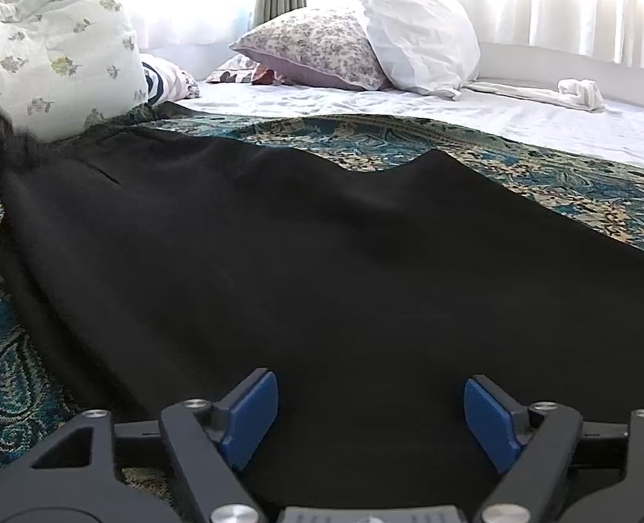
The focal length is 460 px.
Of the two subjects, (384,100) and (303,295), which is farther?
(384,100)

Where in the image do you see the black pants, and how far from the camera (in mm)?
[378,261], 213 mm

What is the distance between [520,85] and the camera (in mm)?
1343

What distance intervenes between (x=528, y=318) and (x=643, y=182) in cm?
38.6

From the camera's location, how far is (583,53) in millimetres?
1309

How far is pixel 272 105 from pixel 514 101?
566 mm

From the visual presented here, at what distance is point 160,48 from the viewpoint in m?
1.423

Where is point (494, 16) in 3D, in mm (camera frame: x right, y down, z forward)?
(594, -887, 1422)

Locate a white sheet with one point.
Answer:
(627, 129)

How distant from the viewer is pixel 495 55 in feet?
4.828

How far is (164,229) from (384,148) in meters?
0.323

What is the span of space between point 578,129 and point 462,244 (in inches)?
26.41

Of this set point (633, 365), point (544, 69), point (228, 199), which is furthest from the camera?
point (544, 69)

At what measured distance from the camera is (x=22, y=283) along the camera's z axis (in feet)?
0.662

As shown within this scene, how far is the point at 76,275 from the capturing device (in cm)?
19.7

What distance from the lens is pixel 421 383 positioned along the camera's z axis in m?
0.150

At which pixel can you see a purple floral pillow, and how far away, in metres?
(315, 55), 1.103 metres

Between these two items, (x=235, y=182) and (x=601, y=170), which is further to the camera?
(x=601, y=170)

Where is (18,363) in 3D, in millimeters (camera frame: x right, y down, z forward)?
(-142, 45, 179)

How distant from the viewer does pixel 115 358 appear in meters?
0.156

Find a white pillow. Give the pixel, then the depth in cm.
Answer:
(414, 37), 100.3 cm
